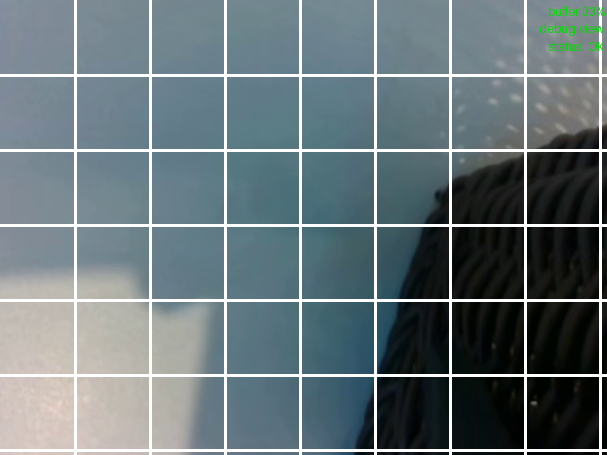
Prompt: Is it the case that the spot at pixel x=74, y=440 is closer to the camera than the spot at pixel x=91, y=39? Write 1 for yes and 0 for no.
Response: 0

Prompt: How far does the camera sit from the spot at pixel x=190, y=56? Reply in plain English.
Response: The spot at pixel x=190, y=56 lies at roughly 127 mm from the camera.

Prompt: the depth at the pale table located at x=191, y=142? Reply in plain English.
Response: From the lens, the pale table located at x=191, y=142 is about 134 mm away.

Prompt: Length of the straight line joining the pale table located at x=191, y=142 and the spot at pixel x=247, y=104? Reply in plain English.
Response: Measured in 3D, the distance from the pale table located at x=191, y=142 to the spot at pixel x=247, y=104 is 19 mm.

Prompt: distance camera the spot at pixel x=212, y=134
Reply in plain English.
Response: From where the picture was taken, the spot at pixel x=212, y=134 is about 136 mm away.

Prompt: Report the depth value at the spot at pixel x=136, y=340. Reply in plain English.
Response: The distance between the lens and the spot at pixel x=136, y=340 is 142 mm.

